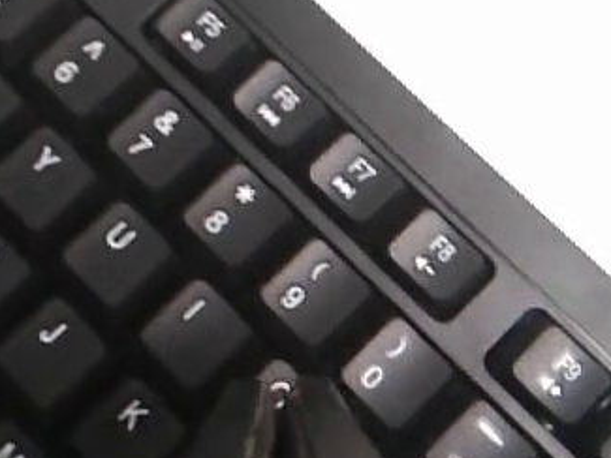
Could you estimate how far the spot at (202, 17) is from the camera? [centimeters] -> 16.5 cm
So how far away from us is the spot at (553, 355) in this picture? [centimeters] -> 15.6 cm
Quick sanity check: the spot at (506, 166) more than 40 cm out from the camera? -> nope
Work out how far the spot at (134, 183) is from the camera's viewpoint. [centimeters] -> 15.9 cm
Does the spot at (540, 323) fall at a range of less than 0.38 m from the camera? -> yep
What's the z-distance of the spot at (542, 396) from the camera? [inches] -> 6.1 in
